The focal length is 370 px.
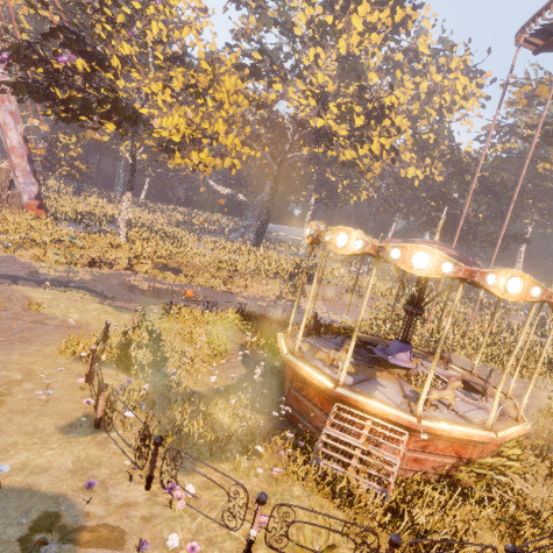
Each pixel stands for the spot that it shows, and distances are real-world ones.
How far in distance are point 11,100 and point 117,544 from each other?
3364 cm

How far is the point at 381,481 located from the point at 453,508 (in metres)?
1.69

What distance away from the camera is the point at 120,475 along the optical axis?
6.39 m

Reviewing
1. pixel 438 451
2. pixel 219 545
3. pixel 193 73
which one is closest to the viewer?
pixel 219 545

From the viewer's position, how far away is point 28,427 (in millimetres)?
7208

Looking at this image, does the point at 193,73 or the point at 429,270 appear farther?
the point at 193,73

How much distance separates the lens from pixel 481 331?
23265 mm

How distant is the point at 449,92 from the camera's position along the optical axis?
52835 mm

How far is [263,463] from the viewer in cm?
794

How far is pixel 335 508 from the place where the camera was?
265 inches

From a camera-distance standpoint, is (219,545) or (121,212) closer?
(219,545)

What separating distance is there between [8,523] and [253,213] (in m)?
73.3

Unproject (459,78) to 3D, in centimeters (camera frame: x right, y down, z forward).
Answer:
(2670, -2848, 5405)

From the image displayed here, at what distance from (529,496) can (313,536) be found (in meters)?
7.12

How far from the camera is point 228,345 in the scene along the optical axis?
42.5ft

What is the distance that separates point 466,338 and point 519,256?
5449cm

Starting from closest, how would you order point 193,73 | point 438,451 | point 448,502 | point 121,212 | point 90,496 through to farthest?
1. point 90,496
2. point 448,502
3. point 438,451
4. point 193,73
5. point 121,212

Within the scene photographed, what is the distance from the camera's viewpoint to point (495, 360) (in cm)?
1796

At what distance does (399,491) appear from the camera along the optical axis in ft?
25.4

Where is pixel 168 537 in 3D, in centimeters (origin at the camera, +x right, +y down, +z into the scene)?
(-148, 362, 505)

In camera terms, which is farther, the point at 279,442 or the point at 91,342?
the point at 91,342

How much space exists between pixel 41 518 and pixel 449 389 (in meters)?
8.46

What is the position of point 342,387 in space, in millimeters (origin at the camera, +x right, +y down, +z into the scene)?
(1687, 2800, 9057)
